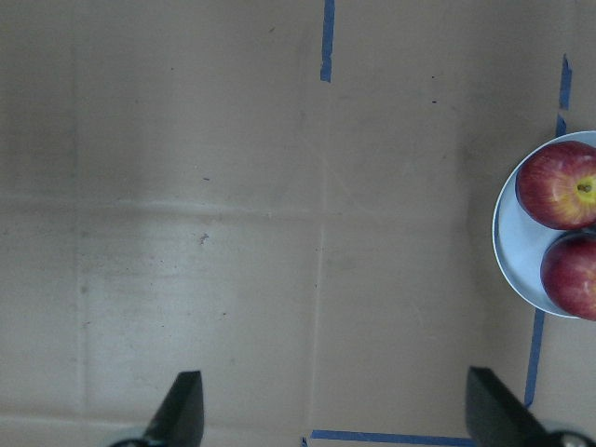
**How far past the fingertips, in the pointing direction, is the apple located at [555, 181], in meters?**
0.214

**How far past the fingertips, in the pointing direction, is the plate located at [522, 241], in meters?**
0.275

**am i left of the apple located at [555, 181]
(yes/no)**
Yes.

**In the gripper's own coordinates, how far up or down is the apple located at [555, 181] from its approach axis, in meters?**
up 0.073

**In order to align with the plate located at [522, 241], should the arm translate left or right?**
right

